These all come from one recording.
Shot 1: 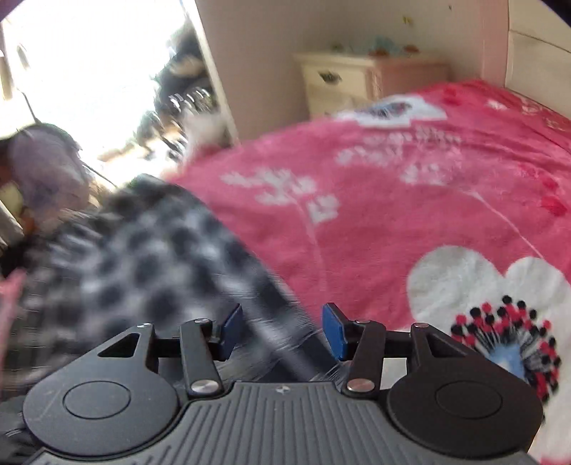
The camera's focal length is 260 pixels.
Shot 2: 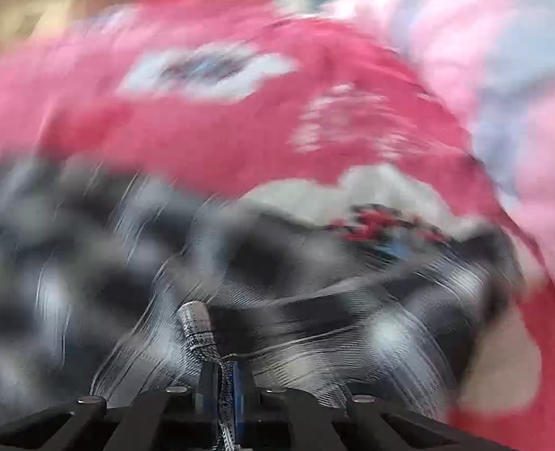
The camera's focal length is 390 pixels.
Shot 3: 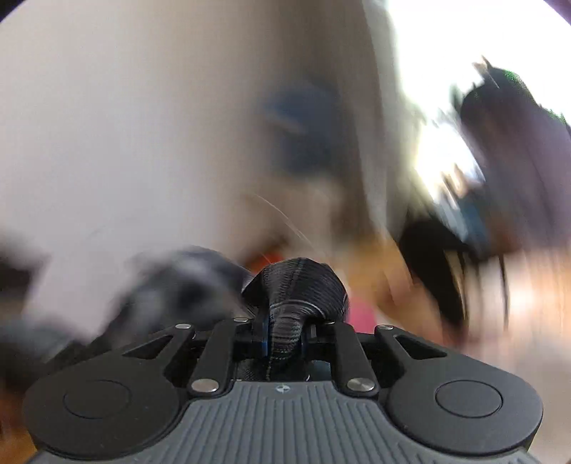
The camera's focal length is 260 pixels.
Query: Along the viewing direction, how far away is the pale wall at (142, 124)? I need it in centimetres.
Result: 61.7cm
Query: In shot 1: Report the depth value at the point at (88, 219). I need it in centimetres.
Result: 35.9cm
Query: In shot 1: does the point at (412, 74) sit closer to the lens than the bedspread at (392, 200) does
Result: No
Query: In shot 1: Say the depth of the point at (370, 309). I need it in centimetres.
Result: 19.1cm
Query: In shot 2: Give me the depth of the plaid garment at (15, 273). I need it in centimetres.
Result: 19.9cm
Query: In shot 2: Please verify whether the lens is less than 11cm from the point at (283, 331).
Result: No
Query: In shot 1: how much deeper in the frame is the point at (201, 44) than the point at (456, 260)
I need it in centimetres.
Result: 74.9cm
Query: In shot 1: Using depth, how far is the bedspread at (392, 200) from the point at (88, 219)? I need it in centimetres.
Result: 45.3cm
